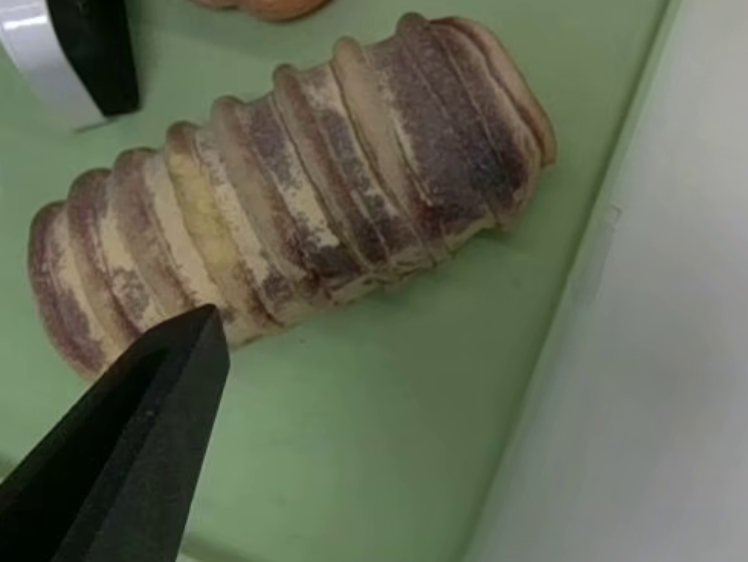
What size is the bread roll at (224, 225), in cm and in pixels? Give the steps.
Physical size ≈ 15.1 cm
Opposite edges: (32, 310), (534, 91)
Size in the image = sqrt((534 - 32)^2 + (310 - 91)^2) = 548 px
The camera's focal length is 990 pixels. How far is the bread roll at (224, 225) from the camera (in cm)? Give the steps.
Distance = focal length * physical size / size in the image = 990 * 15.1 / 548 = 27.3 cm
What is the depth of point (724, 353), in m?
0.282
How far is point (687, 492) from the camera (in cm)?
27.7
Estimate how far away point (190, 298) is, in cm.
26.5
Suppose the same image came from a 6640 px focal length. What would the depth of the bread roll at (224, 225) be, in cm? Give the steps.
Distance = focal length * physical size / size in the image = 6640 * 15.1 / 548 = 183.0 cm
